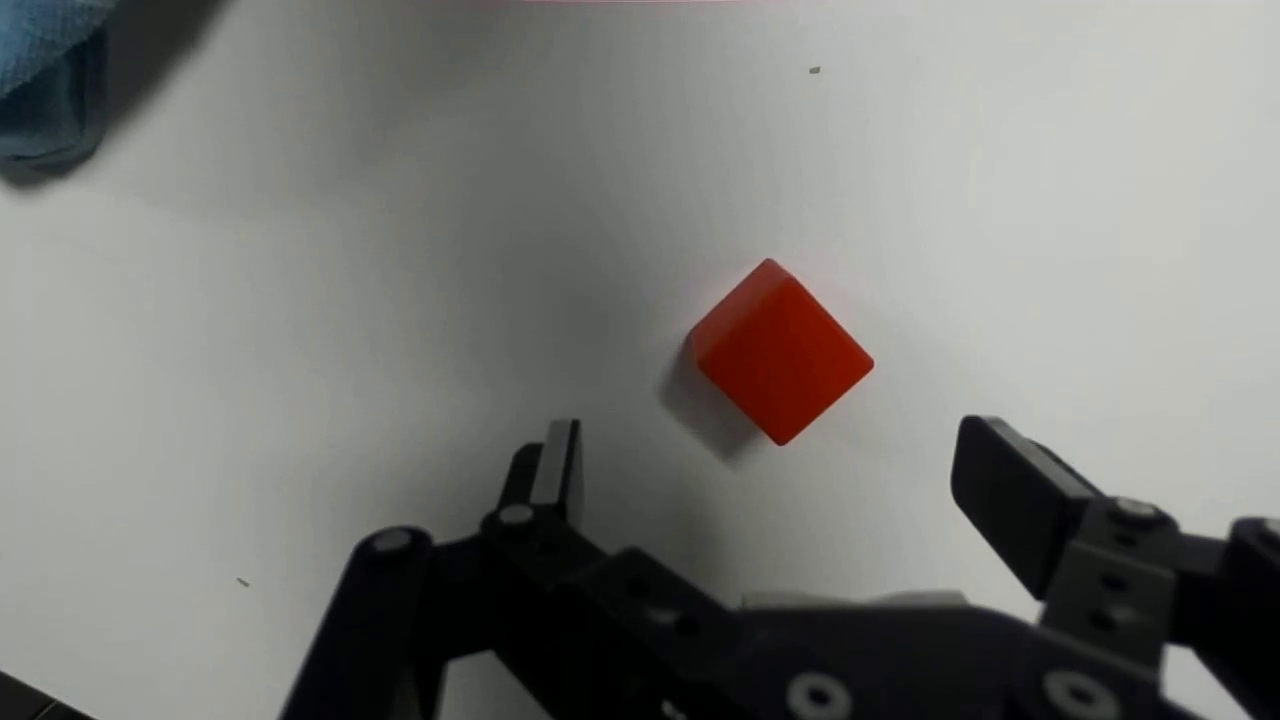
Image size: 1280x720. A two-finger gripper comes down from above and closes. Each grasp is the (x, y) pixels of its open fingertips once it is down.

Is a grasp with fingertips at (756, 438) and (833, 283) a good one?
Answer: Yes

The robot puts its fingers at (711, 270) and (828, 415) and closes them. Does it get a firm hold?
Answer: Yes

